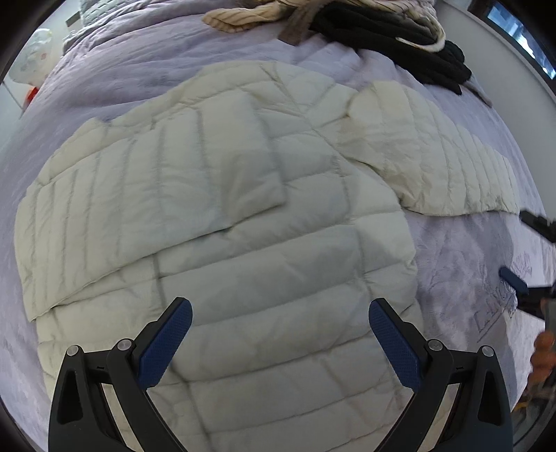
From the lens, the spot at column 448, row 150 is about 7.1 inches away.
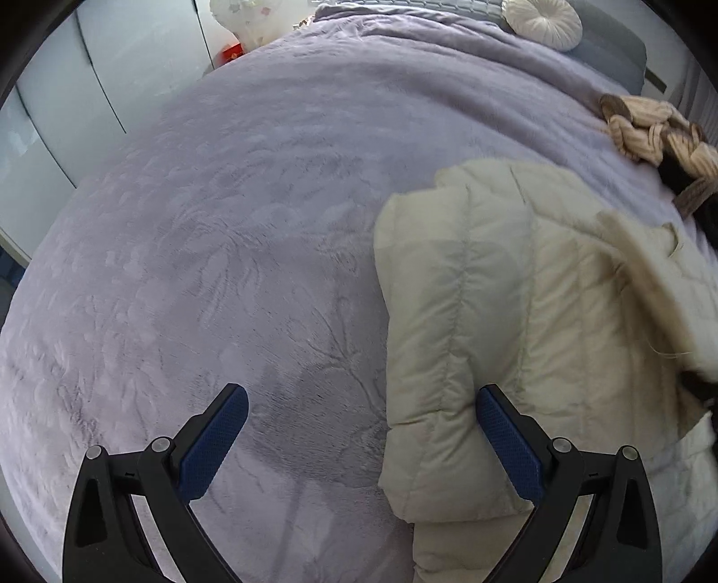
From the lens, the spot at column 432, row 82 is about 11.8 inches away.
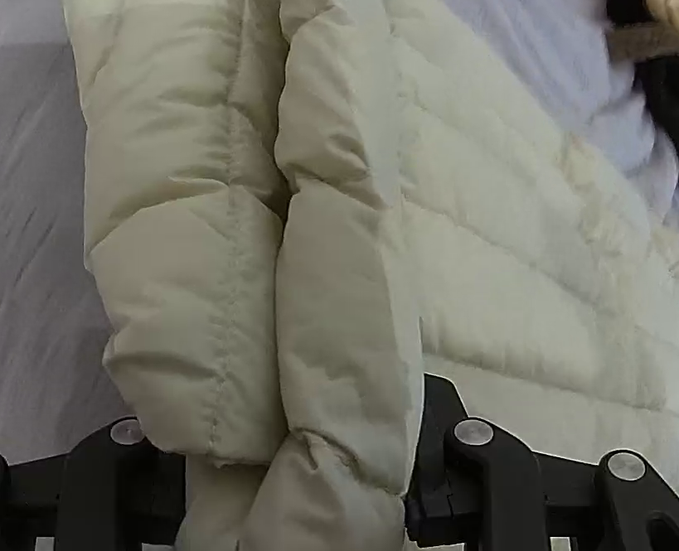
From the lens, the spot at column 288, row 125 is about 3.7 inches away.
